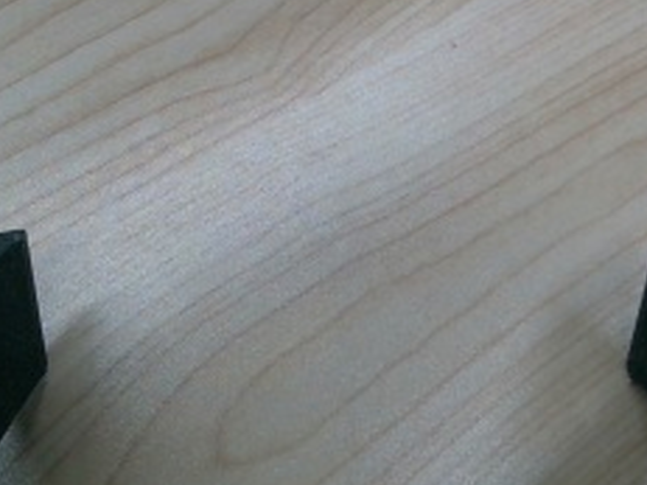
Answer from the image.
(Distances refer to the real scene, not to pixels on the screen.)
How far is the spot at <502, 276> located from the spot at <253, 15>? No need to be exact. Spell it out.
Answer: Seven centimetres.
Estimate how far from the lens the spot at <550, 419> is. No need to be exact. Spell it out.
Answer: Nine centimetres.
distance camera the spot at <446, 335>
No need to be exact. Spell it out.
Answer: Ten centimetres.
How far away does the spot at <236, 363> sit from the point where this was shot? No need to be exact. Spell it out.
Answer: Nine centimetres.
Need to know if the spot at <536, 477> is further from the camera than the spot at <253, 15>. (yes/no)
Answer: No.
